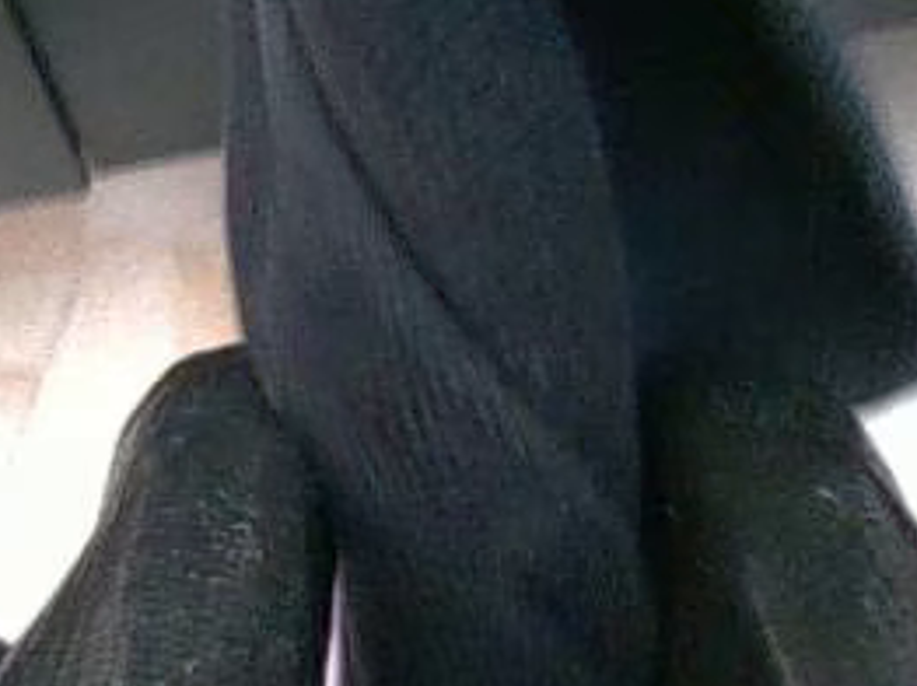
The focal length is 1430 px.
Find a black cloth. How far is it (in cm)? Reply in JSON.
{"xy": [551, 148], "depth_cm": 7.2}
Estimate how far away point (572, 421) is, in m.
0.073
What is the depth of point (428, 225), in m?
0.071
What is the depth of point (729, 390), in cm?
8.2
